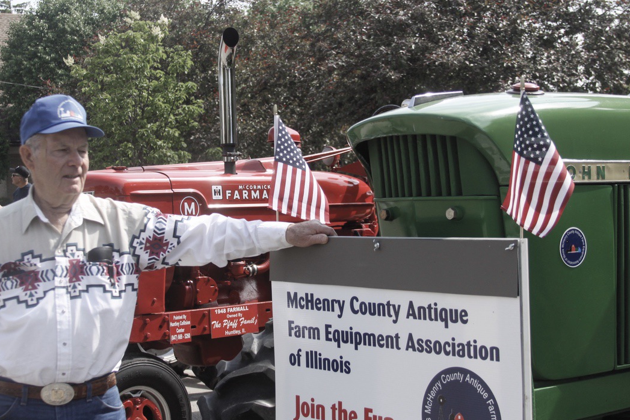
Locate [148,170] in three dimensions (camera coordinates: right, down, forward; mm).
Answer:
(-1172, -277, 5348)

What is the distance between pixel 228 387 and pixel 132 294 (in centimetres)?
123

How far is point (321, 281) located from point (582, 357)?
1003 millimetres

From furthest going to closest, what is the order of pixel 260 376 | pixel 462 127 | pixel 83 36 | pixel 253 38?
pixel 83 36 > pixel 253 38 > pixel 260 376 > pixel 462 127

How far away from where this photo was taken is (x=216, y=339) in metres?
5.37

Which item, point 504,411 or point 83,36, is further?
point 83,36

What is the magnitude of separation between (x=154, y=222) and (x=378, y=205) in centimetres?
105

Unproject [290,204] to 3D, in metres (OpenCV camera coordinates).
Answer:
(-0.10, -0.02, 2.96)

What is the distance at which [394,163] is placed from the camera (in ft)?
10.1

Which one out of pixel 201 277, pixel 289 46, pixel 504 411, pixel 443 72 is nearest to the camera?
pixel 504 411

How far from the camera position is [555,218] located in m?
2.36

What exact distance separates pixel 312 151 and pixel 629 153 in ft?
35.4

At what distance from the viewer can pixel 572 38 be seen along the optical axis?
11231 mm

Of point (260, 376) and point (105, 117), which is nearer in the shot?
point (260, 376)

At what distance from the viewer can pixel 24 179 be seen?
9.44 m

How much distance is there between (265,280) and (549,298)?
10.1 feet

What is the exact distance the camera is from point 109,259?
7.80ft

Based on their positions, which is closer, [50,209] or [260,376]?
[50,209]

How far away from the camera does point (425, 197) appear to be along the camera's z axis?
2.96m

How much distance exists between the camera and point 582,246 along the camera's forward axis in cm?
279

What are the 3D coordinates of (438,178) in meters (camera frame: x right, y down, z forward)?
(0.47, -0.12, 2.93)

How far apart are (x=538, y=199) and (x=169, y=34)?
17.4 meters

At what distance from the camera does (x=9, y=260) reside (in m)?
2.28
